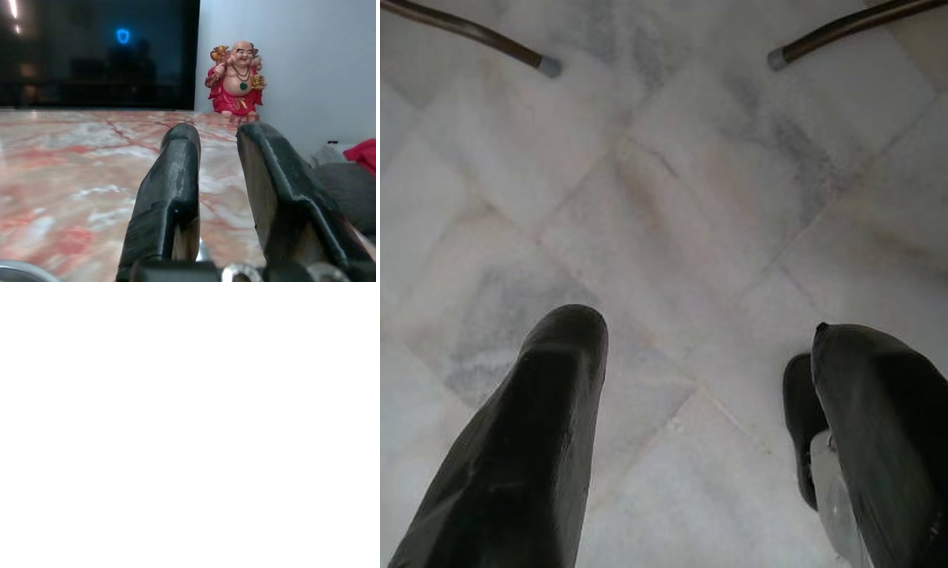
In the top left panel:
Along the viewing direction, how far away is the point at column 120, row 134 in centimetres?

roughly 64.5 centimeters

how far behind the point at column 29, row 209, depth-wise, is the point at column 94, row 176 in centimetres?

roughly 9.4 centimeters

Need depth of the point at column 214, row 134 from the camera. (Unit: centimetres)

roughly 68.2 centimeters

What's the range from the camera to the point at column 73, row 228 in centimetres?

roughly 29.0 centimeters

